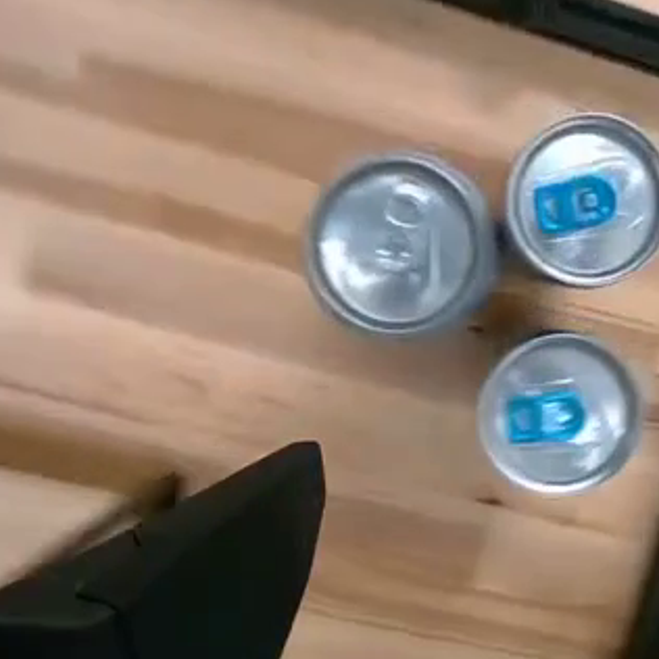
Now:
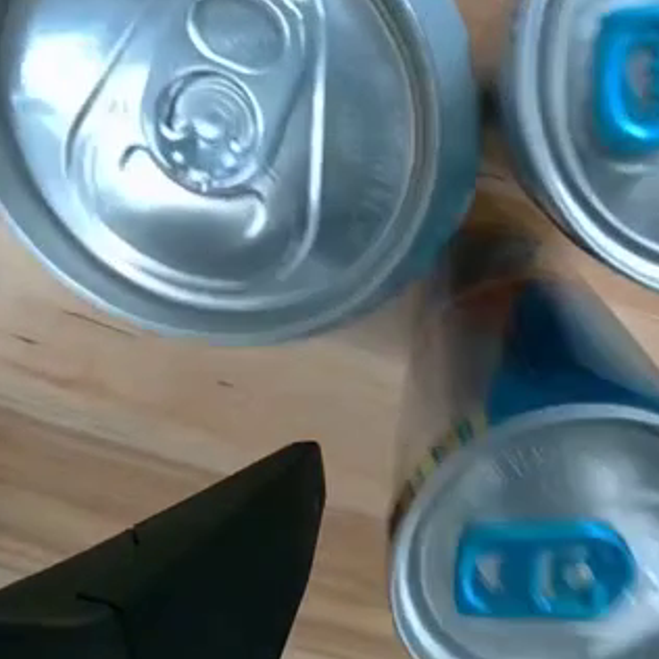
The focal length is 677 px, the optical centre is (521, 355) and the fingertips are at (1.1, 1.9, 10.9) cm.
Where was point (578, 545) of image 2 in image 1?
[559, 401]
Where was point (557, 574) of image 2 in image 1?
[552, 416]
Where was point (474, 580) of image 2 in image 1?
[515, 425]
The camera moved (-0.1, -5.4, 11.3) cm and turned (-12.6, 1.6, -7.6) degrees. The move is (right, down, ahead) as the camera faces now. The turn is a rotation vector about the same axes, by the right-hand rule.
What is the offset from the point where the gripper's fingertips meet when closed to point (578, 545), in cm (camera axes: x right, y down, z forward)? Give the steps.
In image 1: (559, 401)
Lens distortion: small
Without the rotation = (559, 401) rotated by (12.6, -1.6, 7.6) degrees = (544, 255)
Disparity in y = 255 − 545 = -290 px
Pixels from centre = 255 − 355 = -100 px
Depth = (focal length × move down − pixels from centre × move ahead) ÷ disparity = (677 × (-5.4) − (-100) × 11.3) ÷ (-290) = (-3655.8 − (-1130)) ÷ (-290) = -2525.8 ÷ (-290) = 8.7 cm
Right of the camera = (x − centre x) × depth ÷ focal length = (578 − 521) × 8.7 ÷ 677 = 0.7 cm
Down from the camera = (y − centre y) × depth ÷ focal length = (545 − 355) × 8.7 ÷ 677 = 2.4 cm
From the fingertips = (right, down, depth) − fingertips = (0.7, 2.4, 8.7) − (1.1, 1.9, 10.9) = (-0.4, 0.5, -2.2) cm
Between the fingers? yes
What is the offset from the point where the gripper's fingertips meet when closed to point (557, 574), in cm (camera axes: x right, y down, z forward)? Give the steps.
In image 1: (552, 416)
Lens distortion: small
Without the rotation = (552, 416) rotated by (12.6, -1.6, 7.6) degrees = (535, 269)
Disparity in y = 269 − 574 = -305 px
Pixels from centre = 269 − 355 = -86 px
Depth = (focal length × move down − pixels from centre × move ahead) ÷ disparity = (677 × (-5.4) − (-86) × 11.3) ÷ (-305) = (-3655.8 − (-971.8)) ÷ (-305) = -2684 ÷ (-305) = 8.8 cm
Right of the camera = (x − centre x) × depth ÷ focal length = (557 − 521) × 8.8 ÷ 677 = 0.5 cm
Down from the camera = (y − centre y) × depth ÷ focal length = (574 − 355) × 8.8 ÷ 677 = 2.8 cm
From the fingertips = (right, down, depth) − fingertips = (0.5, 2.8, 8.8) − (1.1, 1.9, 10.9) = (-0.6, 0.9, -2.1) cm
Between the fingers? yes
